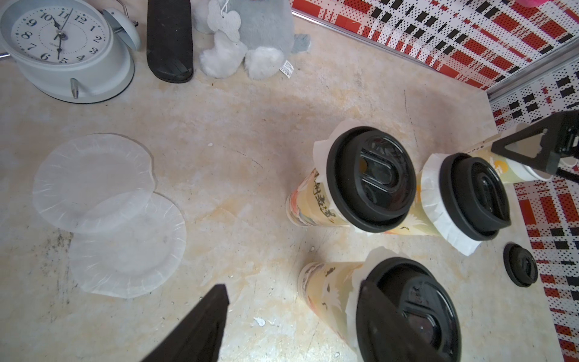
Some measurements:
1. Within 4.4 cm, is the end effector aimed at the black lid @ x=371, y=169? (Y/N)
N.
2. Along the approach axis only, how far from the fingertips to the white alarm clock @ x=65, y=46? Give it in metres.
About 0.223 m along the axis.
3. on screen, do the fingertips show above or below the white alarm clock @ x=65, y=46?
The fingertips appear below the white alarm clock @ x=65, y=46 in the picture.
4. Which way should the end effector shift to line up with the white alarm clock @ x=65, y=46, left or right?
Left, I think.
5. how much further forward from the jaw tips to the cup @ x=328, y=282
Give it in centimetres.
The cup @ x=328, y=282: 8.4 cm.
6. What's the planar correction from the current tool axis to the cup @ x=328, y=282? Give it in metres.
It's 0.039 m right and 0.101 m down.
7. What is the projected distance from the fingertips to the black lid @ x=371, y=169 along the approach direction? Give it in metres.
About 0.094 m.
